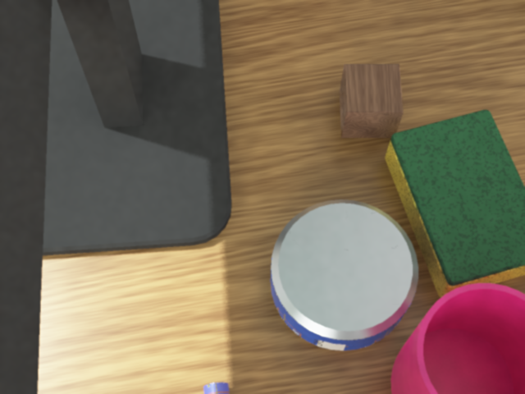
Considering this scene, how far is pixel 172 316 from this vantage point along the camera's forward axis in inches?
19.11

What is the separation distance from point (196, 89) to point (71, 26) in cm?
12.8

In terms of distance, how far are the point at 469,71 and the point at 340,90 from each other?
0.093 meters

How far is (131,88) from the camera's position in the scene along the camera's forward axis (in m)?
0.483

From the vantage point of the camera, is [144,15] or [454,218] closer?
[454,218]

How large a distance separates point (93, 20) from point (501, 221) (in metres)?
0.258

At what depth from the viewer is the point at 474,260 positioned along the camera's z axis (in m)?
0.466

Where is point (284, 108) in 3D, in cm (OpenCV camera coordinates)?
(1.5, -5.9, 54.2)

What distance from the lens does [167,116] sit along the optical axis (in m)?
0.528

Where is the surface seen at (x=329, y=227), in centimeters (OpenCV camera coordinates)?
(3.9, 1.8, 47.1)

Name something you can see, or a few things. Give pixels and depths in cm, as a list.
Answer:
- cube [370, 100]: 50.4 cm

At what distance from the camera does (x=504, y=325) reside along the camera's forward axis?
441mm

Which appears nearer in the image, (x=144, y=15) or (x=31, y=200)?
(x=31, y=200)

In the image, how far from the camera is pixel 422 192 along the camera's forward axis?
19.02 inches

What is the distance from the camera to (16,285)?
302 millimetres

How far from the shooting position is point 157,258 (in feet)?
1.640

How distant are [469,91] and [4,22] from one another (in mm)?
338

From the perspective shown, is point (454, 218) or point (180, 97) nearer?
point (454, 218)
